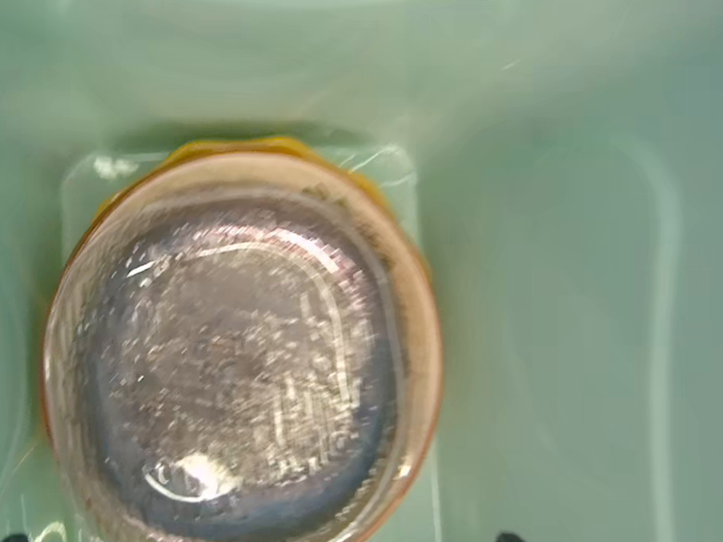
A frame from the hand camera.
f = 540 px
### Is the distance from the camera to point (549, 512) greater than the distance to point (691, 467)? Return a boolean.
True

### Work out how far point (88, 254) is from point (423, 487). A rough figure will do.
22 cm

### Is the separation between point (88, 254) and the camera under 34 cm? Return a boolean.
True

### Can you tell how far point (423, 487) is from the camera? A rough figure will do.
32 cm

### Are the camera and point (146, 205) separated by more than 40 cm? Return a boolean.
False

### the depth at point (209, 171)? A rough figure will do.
24 cm

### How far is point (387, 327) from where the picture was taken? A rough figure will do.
26 cm

